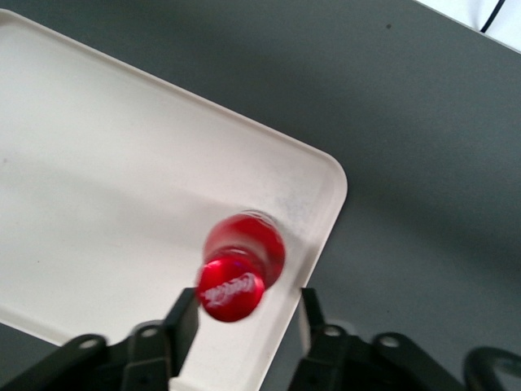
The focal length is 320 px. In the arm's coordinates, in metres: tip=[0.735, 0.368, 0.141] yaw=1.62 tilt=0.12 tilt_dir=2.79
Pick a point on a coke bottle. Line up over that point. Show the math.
Coke bottle: pixel (242, 263)
Going straight down, the gripper lands at: (244, 303)
Error right in the image ≈ 0.000 m
Error up in the image ≈ 0.021 m
Image right, in the arm's axes = (cos(yaw), sin(yaw)) = (cos(1.62), sin(1.62)) = (-0.049, 0.999)
Image up, in the arm's axes = (-sin(yaw), cos(yaw)) = (-0.999, -0.049)
Move = error right · image right + error up · image up = 0.000 · (-0.049, 0.999) + 0.021 · (-0.999, -0.049) = (-0.021, -0.001) m
New position = tip + move = (0.735, 0.368) + (-0.021, -0.001) = (0.714, 0.367) m
Length of the move = √((-0.021)² + (-0.001)²) = 0.021 m
Lined up before the move (within 0.02 m)? 0.021 ≥ 0.02, so no
